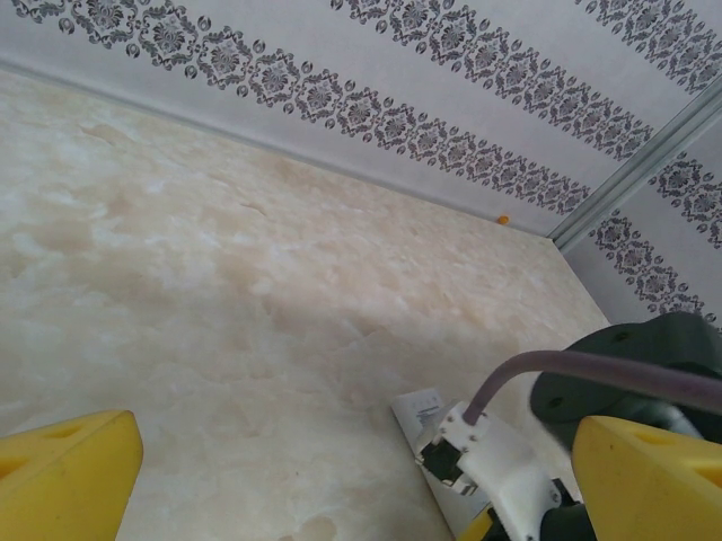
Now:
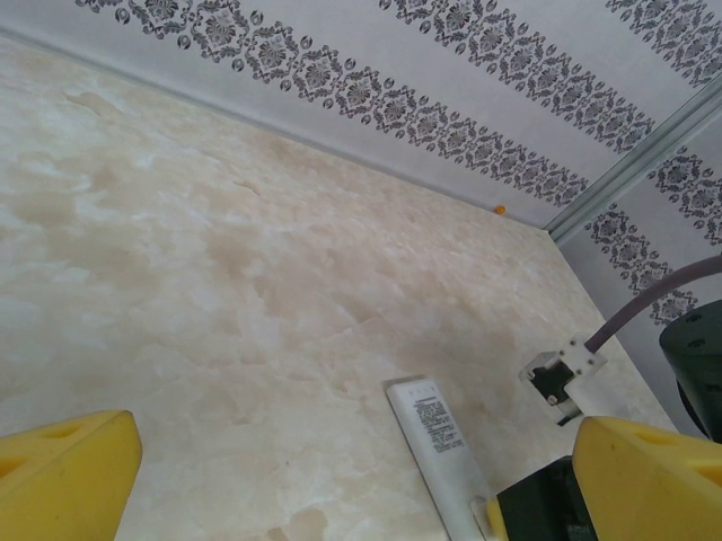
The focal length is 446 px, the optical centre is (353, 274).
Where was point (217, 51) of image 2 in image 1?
[222, 79]
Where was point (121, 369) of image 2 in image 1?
[137, 386]
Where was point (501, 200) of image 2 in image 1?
[504, 210]
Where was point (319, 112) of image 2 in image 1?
[322, 132]
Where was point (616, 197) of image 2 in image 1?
[618, 204]
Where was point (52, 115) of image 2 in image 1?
[69, 147]
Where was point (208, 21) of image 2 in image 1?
[213, 52]
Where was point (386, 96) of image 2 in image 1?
[386, 114]
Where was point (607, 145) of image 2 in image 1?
[606, 153]
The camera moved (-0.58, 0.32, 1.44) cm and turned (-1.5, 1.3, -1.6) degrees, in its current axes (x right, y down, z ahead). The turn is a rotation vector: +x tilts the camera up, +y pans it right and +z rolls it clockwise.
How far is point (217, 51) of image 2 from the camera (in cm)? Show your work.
Match in image 1: (222, 79)
Lens distortion: small
With the camera's turn undone = (222, 79) rotated by (1.5, -1.3, 1.6) degrees = (215, 60)
Disparity in y = 60 - 51 = 9 px, too small to triangulate
Estimated depth ≈ 48.4 cm
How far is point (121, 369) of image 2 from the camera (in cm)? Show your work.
Match in image 1: (137, 386)
Lens distortion: small
With the camera's turn undone = (137, 386) rotated by (1.5, -1.3, 1.6) degrees = (123, 369)
Disparity in x = 123 - 121 = 2 px, too small to triangulate
Estimated depth ≈ 26.8 cm
